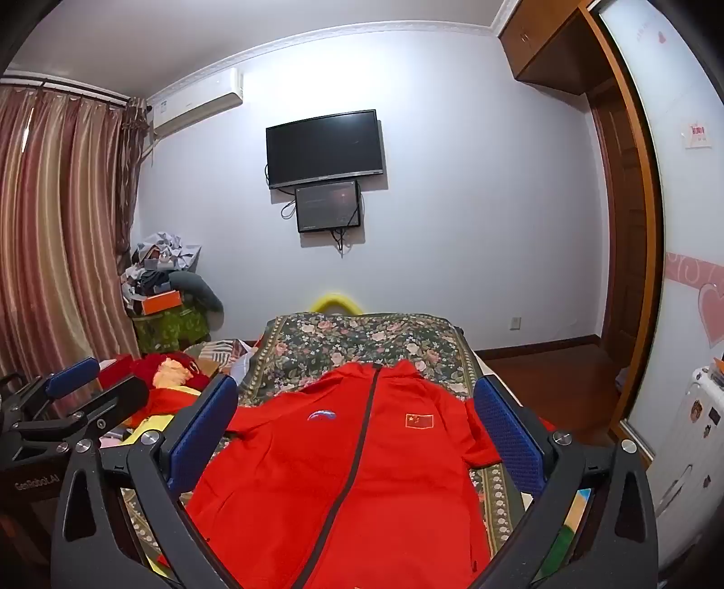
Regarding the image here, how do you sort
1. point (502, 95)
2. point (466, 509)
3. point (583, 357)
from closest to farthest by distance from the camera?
point (466, 509) < point (502, 95) < point (583, 357)

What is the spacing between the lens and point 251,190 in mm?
1656

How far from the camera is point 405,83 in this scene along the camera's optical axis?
4.527 ft

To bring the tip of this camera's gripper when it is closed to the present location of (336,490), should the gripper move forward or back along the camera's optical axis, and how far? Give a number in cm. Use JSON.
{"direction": "forward", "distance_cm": 20.4}

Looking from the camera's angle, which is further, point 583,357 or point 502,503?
point 583,357

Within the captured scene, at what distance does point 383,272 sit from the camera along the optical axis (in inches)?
67.66

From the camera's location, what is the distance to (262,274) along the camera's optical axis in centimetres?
179.3

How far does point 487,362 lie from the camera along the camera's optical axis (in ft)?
5.652

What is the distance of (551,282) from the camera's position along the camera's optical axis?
63.52 inches

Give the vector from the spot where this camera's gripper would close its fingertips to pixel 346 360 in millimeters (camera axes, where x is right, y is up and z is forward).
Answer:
(-27, -161, 763)

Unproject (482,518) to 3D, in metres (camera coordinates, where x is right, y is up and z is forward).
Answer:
(0.176, -0.300, 0.263)

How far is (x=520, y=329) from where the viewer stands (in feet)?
5.651

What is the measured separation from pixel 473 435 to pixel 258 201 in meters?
1.741

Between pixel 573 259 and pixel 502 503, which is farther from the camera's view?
pixel 573 259

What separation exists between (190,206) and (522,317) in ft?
8.286

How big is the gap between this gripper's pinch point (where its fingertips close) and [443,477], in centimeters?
35.1

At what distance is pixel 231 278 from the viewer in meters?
1.820

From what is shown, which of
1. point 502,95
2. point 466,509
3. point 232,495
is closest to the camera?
point 466,509

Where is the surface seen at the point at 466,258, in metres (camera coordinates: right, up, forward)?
(0.707, 0.256, 1.645)

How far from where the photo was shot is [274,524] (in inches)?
9.97

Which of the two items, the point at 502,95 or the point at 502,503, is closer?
the point at 502,503

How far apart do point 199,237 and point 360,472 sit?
1.934m

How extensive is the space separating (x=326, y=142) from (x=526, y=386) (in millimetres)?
1888

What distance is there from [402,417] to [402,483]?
19.6 cm

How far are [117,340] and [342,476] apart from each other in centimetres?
184.8

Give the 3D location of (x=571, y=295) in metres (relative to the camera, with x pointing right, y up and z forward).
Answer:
(1.621, 0.033, 1.614)

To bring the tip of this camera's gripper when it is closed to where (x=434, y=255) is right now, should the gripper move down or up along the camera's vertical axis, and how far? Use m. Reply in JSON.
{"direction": "up", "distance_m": 0.311}
